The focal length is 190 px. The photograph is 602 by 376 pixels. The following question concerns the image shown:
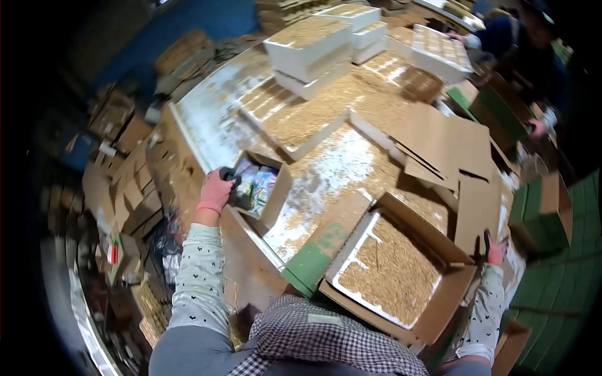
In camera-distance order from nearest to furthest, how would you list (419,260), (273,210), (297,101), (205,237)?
1. (205,237)
2. (419,260)
3. (273,210)
4. (297,101)

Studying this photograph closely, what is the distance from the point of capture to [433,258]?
37.3 centimetres

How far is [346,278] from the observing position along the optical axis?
0.325 m

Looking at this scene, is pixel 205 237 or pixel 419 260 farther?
pixel 419 260

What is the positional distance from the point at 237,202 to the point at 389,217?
1.422 feet

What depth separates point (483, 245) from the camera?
44.6 centimetres

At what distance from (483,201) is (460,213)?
3.99 inches

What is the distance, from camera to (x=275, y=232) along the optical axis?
564mm

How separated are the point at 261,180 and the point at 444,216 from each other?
60.1cm

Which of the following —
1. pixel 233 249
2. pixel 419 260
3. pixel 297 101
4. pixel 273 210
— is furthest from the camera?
pixel 233 249

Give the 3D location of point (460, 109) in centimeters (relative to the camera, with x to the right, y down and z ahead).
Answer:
(66.8, -40.1, 68.3)

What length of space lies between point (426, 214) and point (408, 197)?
0.282 ft

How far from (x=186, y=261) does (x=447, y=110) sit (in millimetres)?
1066

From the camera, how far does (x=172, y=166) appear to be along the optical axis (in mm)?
1631

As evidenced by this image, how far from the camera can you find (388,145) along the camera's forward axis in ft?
1.901

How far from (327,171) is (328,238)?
0.742 ft

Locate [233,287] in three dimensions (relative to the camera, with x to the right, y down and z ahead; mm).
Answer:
(-702, 762, 1313)

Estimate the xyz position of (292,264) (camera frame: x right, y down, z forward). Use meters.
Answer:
(-0.073, 0.188, 0.482)

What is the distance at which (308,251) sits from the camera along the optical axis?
48.3 centimetres

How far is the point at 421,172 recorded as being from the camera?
1.660 feet

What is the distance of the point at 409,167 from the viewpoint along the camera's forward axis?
1.692 feet

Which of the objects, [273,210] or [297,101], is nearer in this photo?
[273,210]
